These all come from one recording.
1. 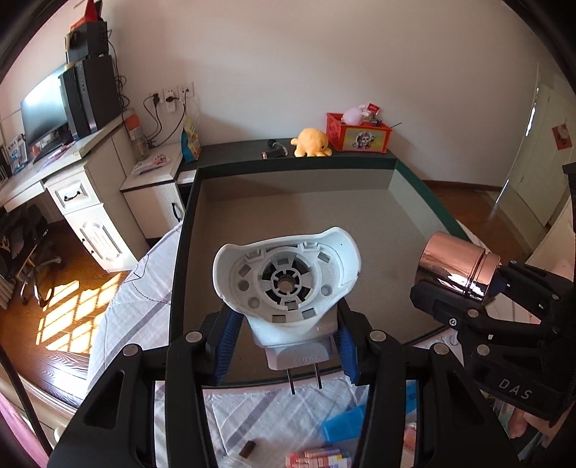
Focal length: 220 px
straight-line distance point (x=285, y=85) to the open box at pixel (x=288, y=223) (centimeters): 104.6
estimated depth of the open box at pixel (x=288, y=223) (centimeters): 26.3
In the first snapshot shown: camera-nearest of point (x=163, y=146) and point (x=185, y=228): point (x=185, y=228)
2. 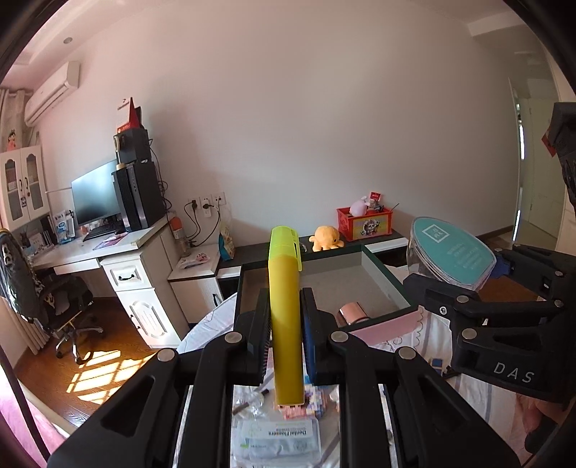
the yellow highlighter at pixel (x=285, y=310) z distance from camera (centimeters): 9.2
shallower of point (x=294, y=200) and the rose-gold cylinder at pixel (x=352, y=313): rose-gold cylinder at pixel (x=352, y=313)
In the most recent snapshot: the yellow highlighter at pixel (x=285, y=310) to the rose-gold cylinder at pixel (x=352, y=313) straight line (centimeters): 26.0
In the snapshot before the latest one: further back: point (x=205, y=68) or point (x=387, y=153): point (x=387, y=153)
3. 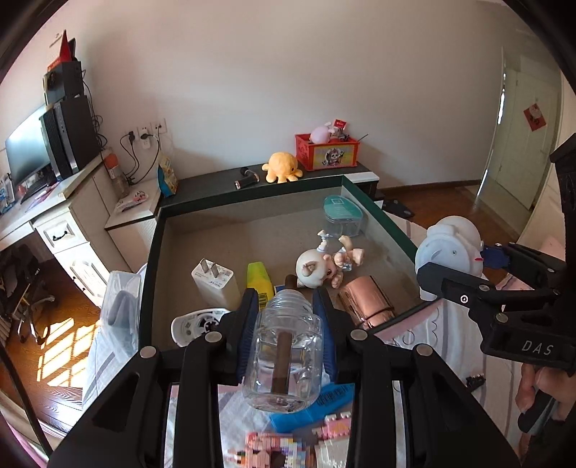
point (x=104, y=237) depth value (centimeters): 81.0
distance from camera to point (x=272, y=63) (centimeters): 91.3
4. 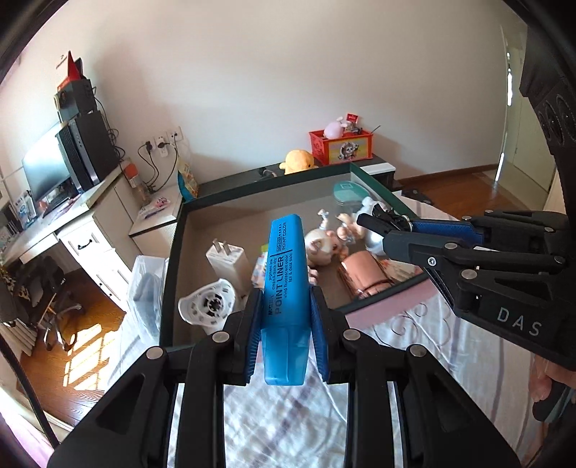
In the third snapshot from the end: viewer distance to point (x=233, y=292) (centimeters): 121.6
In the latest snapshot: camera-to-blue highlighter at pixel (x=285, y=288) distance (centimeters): 11.4
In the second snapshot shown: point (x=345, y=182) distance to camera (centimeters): 142.1
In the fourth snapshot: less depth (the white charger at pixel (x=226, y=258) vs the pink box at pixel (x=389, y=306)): pink box
